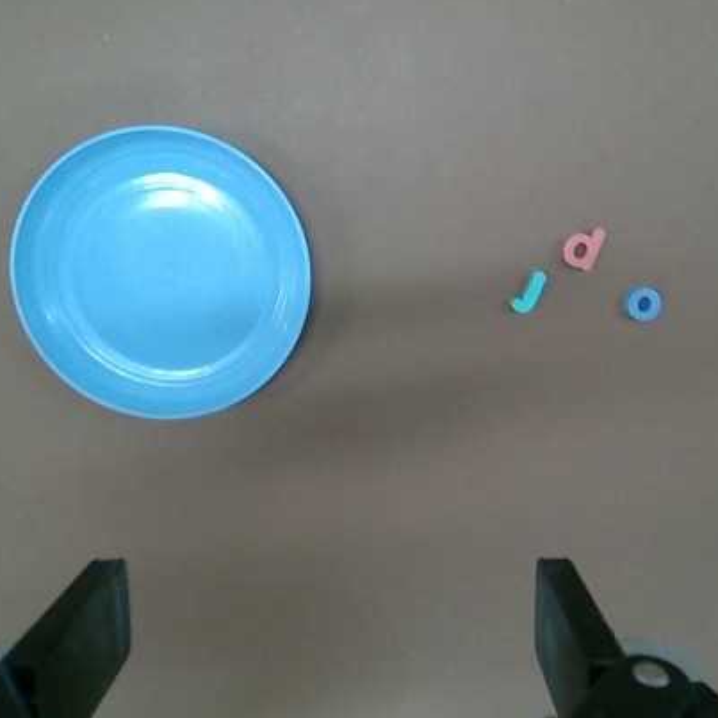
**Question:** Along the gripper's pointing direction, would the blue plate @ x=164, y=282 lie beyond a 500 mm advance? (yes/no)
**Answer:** no

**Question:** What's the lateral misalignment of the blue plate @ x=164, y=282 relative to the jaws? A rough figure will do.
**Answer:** 0.14 m left to line up with the blue plate @ x=164, y=282.

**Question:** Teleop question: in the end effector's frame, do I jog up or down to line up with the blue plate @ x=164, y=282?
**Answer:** For pointing at the blue plate @ x=164, y=282, the required vertical shift in gripper coordinates is up.

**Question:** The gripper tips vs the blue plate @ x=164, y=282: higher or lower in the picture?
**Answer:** The gripper tips are lower in the picture.

